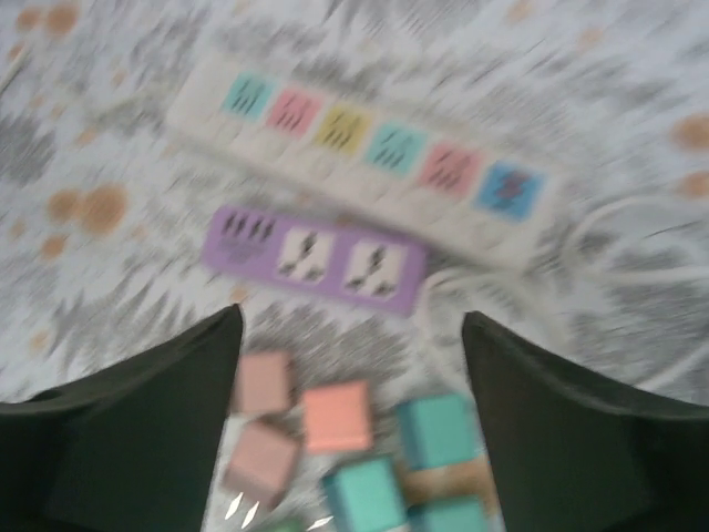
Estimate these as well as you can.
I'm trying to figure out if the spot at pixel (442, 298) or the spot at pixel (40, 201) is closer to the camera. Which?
The spot at pixel (442, 298)
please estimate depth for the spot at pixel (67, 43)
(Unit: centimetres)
42.9cm
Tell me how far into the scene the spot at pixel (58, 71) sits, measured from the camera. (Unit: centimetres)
42.3cm
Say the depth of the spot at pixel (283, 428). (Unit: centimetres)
30.9cm
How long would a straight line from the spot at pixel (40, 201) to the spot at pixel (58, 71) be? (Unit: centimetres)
13.5cm
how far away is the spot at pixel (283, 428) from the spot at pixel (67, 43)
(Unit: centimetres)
42.7cm
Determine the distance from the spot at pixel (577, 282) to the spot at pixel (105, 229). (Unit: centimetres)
37.8cm
